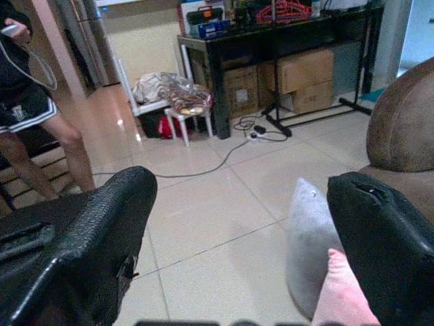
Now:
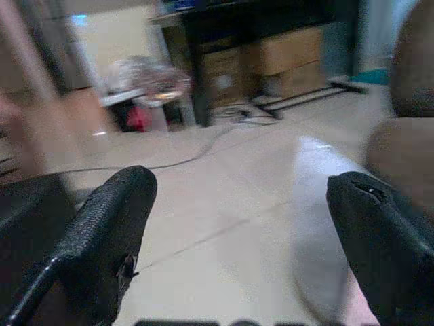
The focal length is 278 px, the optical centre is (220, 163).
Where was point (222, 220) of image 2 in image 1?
[234, 230]
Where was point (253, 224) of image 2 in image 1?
[259, 236]
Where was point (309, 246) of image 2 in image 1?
[297, 265]
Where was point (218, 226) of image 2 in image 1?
[230, 235]
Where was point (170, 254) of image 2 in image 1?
[191, 256]
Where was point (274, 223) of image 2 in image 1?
[276, 236]
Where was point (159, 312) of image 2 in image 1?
[182, 301]
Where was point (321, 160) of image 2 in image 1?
[309, 204]
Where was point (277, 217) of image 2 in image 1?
[278, 231]
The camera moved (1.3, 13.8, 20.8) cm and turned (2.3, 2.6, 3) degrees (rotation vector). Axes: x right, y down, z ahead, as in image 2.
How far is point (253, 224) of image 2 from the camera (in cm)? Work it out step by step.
Same point in image 1: (259, 236)
Lens distortion: small
Corrected for the turn = (259, 236) rotated by (-2.3, -2.6, -3) degrees = (251, 246)
Shift in y = 246 - 224 = 22 px
Pixels from centre = 246 - 163 = 83 px
Depth = (focal length * move down - pixels from centre * move ahead) / shift = (278 * 13.8 - 83 * 20.8) / 22 = (3836.4 - 1726.4) / 22 = 2110 / 22 = 95.9 cm
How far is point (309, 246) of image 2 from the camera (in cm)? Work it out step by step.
Same point in image 1: (297, 265)
Lens distortion: small
Corrected for the turn = (297, 265) rotated by (-2.3, -2.6, -3) degrees = (290, 273)
Shift in y = 273 - 246 = 27 px
Pixels from centre = 273 - 163 = 110 px
Depth = (focal length * move down - pixels from centre * move ahead) / shift = (278 * 13.8 - 110 * 20.8) / 27 = (3836.4 - 2288) / 27 = 1548.4 / 27 = 57.3 cm
